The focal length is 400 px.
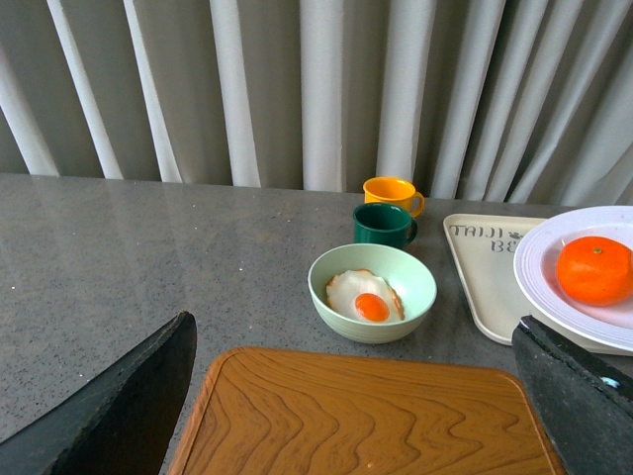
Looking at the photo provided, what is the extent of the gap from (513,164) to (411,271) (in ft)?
1.121

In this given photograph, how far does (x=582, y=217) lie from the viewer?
0.507m

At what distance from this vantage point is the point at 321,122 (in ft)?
2.084

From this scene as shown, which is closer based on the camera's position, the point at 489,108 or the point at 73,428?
the point at 73,428

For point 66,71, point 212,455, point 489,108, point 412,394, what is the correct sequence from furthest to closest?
point 66,71 > point 489,108 > point 412,394 > point 212,455

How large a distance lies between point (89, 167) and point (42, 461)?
2.762ft

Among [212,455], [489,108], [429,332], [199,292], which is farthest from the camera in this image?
[489,108]

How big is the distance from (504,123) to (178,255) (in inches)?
20.53

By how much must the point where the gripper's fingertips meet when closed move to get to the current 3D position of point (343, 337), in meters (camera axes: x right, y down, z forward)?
(0.020, 0.077, 0.309)

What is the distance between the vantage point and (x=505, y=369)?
1.255ft

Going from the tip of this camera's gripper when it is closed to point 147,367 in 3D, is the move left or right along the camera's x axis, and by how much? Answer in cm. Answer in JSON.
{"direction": "left", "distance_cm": 4.2}

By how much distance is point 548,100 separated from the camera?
59.7 centimetres

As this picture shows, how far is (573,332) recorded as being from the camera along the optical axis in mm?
417

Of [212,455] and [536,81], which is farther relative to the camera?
[536,81]

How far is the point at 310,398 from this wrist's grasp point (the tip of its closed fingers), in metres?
0.261

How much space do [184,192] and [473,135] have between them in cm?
50.5

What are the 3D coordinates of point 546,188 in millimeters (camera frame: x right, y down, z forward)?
(407, -97, 691)

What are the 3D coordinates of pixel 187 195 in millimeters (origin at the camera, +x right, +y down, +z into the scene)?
(-227, -85, 697)

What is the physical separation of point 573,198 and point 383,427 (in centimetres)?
58.6

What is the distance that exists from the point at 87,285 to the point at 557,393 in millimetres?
518

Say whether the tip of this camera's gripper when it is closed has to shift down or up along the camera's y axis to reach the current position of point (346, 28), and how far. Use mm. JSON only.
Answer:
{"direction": "up", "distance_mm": 321}

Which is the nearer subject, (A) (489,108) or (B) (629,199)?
(A) (489,108)

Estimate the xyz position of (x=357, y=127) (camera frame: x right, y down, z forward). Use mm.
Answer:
(69, -193, 655)

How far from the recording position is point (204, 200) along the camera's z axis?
2.226ft

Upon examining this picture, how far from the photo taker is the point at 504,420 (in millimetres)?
323

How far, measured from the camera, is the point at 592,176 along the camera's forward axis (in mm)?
644

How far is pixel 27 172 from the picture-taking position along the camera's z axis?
775 mm
